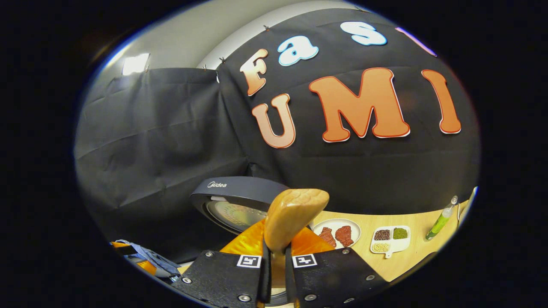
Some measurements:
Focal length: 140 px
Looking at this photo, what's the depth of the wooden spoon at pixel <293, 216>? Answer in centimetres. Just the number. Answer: 7.7
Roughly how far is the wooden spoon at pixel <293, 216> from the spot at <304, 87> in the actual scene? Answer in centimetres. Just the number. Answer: 59.5
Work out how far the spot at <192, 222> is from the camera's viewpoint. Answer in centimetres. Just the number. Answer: 72.3
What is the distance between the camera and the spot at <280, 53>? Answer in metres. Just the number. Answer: 0.511
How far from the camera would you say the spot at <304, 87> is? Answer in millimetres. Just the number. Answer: 518
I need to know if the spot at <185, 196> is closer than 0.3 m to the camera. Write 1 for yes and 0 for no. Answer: 0
